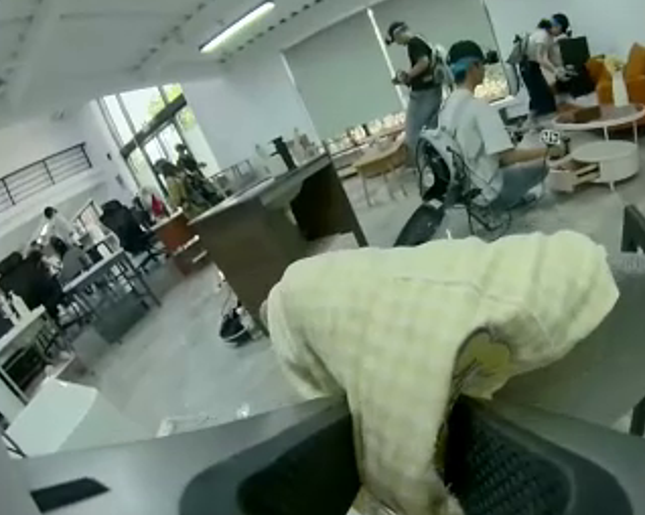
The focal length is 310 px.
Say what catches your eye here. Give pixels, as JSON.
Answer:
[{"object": "pale yellow clothing", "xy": [443, 315]}]

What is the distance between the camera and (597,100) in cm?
180.5

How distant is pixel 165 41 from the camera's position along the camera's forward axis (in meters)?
3.552

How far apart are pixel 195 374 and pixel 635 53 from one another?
4.188m

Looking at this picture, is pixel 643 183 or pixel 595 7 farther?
pixel 595 7

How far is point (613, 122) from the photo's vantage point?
1.066 m

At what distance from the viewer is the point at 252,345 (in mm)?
1841

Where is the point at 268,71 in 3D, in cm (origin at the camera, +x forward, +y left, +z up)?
(477.9, 101.2, 303.0)

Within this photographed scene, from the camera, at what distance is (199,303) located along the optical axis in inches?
119.29

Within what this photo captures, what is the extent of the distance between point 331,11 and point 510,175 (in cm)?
428.2

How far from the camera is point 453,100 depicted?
1.321m

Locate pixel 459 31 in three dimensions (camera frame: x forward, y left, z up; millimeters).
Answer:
(3445, -1743, 3246)

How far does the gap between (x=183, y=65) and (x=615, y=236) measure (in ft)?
18.889

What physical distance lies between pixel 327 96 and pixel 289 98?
25.86 inches

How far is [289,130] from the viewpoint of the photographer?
16.888 ft

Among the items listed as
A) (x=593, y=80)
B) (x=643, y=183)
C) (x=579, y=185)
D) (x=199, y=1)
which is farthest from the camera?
(x=199, y=1)

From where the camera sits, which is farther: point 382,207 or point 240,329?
point 382,207

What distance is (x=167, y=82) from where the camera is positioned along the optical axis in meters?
4.305
